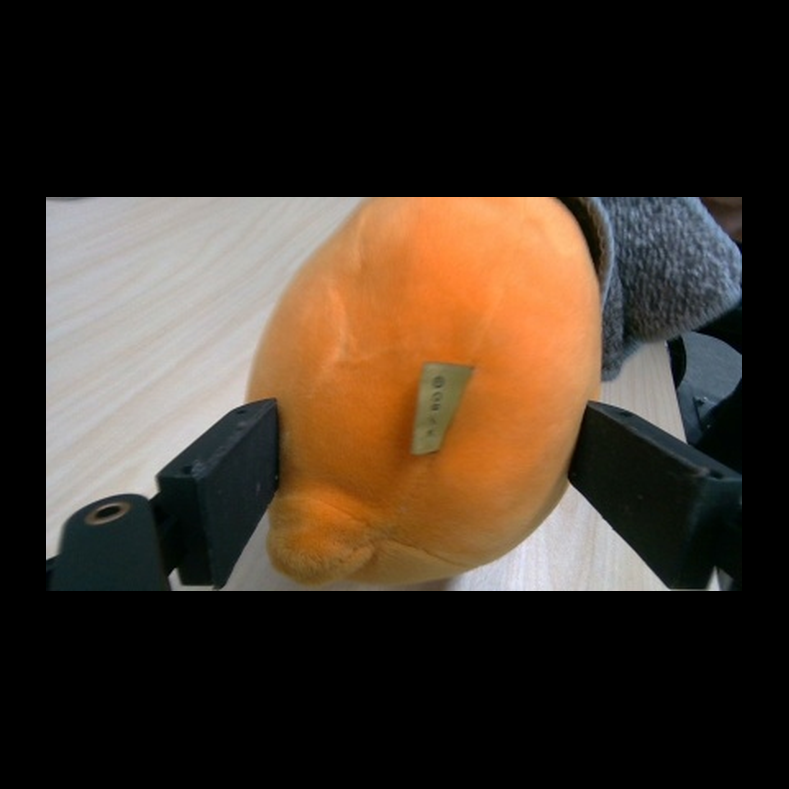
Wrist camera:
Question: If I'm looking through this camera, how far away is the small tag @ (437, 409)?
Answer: The depth of the small tag @ (437, 409) is 7.5 cm.

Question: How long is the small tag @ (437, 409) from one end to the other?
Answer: Based on the photo, the length of the small tag @ (437, 409) is estimated at 2.0 cm.

